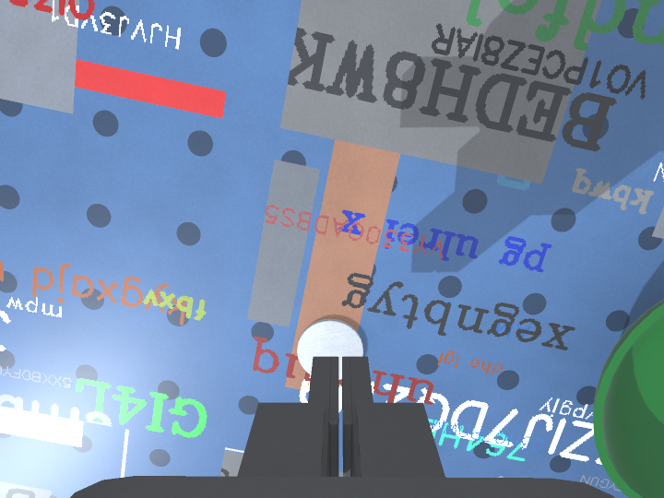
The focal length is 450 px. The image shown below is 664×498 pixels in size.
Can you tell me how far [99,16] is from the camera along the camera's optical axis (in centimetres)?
13.6

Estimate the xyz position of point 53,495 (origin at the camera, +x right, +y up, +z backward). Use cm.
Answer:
(-11.3, -10.0, -18.1)

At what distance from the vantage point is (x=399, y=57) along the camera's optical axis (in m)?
0.14

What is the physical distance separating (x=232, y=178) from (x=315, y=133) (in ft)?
0.10

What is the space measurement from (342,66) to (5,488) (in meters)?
0.21

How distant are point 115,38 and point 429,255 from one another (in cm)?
12.2

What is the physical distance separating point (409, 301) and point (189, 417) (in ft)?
0.31

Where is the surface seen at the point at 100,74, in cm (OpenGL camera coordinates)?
(-7.3, 5.5, -14.0)

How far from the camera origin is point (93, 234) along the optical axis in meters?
0.15

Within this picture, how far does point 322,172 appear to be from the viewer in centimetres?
14.7

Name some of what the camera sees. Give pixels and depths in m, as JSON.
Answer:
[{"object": "coin", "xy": [328, 342], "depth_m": 0.160}]

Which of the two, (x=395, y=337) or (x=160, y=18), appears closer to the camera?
(x=160, y=18)

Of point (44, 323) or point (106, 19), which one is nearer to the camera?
point (106, 19)

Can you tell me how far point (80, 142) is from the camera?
14.5 centimetres

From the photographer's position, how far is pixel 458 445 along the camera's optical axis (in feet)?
0.57

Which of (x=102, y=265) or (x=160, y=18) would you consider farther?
(x=102, y=265)

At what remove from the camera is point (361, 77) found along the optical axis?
13.9cm

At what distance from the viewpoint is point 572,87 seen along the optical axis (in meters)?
0.14
